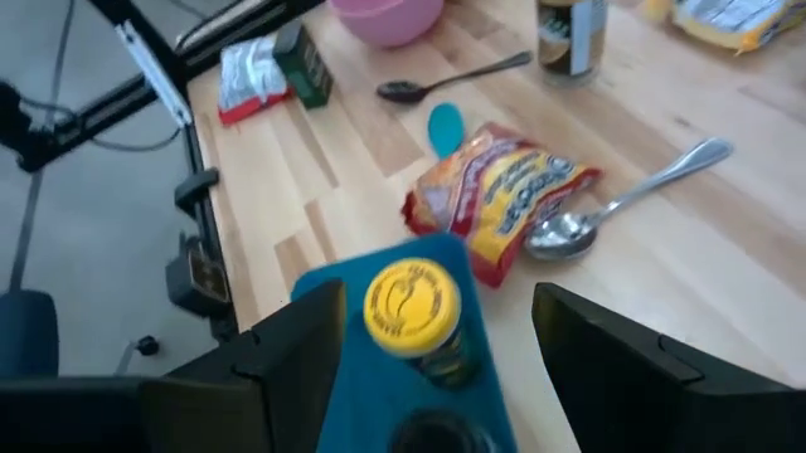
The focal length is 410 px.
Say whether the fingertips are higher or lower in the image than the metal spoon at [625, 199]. Lower.
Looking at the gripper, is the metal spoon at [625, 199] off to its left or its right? Right.
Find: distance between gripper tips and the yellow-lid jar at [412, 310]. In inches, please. Approximately 3.8 in.
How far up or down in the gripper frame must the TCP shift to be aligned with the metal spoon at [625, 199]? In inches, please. Down: 1.4 in.
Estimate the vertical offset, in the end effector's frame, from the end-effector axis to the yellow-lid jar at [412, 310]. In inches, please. Down: 2.1 in.
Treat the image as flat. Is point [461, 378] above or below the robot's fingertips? Below.
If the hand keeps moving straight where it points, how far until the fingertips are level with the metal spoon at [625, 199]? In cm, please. Approximately 21.2 cm.
